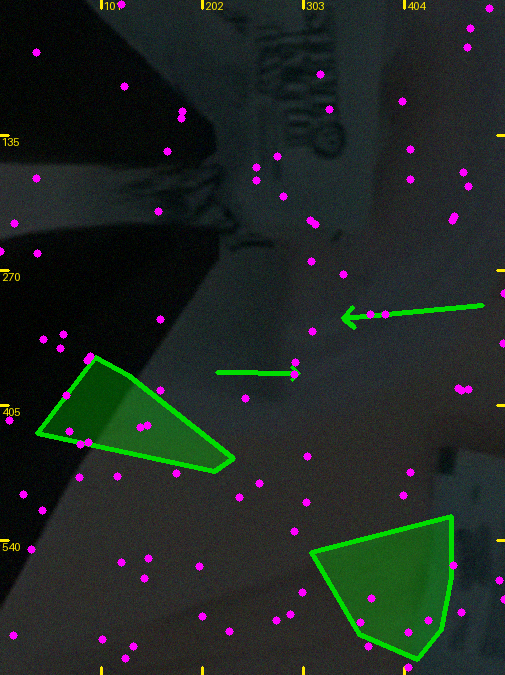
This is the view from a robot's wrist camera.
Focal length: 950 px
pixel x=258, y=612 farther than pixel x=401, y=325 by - 108mm
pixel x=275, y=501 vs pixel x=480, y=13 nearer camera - pixel x=480, y=13
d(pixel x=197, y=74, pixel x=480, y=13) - 41mm
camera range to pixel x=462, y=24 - 126mm
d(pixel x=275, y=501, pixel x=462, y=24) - 141mm
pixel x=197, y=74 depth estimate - 120mm
